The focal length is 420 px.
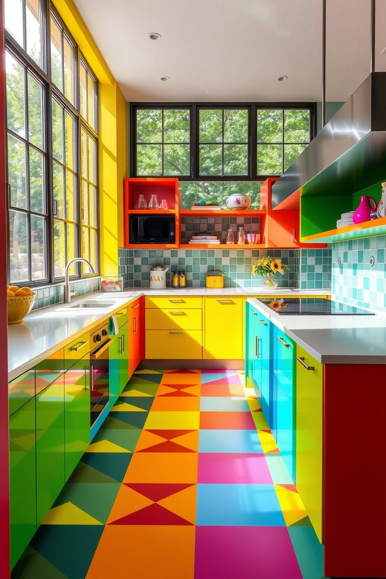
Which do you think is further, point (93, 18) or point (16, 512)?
point (93, 18)

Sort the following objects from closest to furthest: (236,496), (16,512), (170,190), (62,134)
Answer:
(16,512) < (236,496) < (62,134) < (170,190)

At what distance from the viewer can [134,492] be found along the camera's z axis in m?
2.12

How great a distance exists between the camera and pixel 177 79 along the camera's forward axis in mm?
4301

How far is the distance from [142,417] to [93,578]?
1.59 metres

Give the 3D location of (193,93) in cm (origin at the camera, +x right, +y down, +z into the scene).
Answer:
(1, -217, 467)

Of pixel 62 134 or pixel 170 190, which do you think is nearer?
pixel 62 134

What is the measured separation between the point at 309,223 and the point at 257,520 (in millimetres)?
2201

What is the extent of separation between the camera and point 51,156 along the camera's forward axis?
308 cm

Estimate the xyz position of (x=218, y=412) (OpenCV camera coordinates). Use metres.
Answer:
(0.19, 0.94, 3.23)

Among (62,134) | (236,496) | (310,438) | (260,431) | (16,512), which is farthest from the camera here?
(62,134)

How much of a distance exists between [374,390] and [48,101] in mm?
2873

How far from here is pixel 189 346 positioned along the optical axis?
441 centimetres

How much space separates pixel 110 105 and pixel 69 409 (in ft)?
11.4

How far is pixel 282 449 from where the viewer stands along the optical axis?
227 centimetres

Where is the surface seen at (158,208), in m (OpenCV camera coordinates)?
(-0.40, -0.93, 4.84)

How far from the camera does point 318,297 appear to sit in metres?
4.11

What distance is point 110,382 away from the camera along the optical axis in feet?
9.59

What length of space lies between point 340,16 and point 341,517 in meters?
3.32

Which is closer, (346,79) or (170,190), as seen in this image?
(346,79)

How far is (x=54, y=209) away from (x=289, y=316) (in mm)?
1946

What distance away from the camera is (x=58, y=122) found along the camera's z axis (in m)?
3.38

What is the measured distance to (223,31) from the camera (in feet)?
11.0
